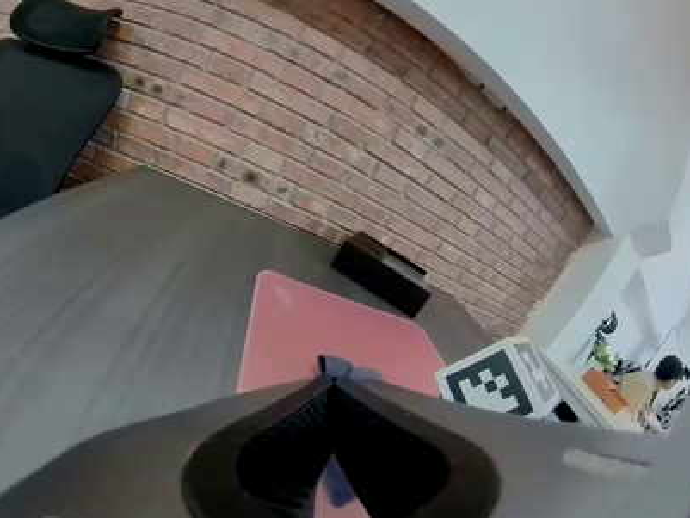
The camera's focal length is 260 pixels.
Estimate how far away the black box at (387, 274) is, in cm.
63.6
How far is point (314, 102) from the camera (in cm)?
63.7
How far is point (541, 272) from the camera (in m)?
1.054
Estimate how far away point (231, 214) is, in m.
0.630
